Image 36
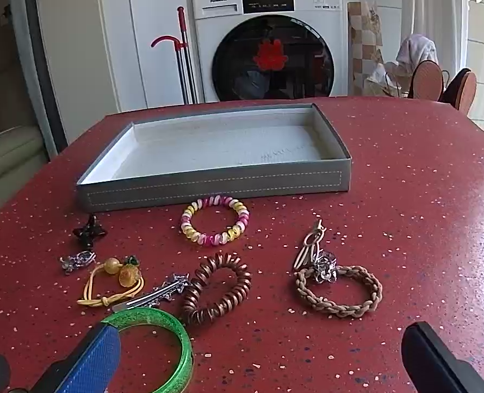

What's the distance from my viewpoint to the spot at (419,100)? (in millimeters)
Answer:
Approx. 612 mm.
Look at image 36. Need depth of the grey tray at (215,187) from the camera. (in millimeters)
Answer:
Approx. 328 mm.
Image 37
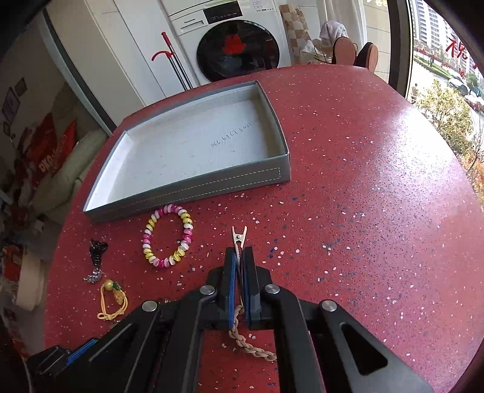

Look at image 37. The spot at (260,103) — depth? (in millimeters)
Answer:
Approx. 271 mm.
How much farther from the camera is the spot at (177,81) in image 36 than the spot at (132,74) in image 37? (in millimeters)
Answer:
658 mm.
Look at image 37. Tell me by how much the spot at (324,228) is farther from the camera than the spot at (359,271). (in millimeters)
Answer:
Approx. 29 mm.
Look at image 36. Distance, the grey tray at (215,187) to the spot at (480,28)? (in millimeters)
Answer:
Approx. 1472 mm.
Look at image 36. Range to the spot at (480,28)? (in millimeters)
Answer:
Approx. 1044 mm.
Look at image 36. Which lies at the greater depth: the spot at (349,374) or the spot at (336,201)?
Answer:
The spot at (336,201).
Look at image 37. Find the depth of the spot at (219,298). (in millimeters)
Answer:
Approx. 80 mm.
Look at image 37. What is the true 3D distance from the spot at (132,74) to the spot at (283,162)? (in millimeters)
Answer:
Approx. 1050 mm.
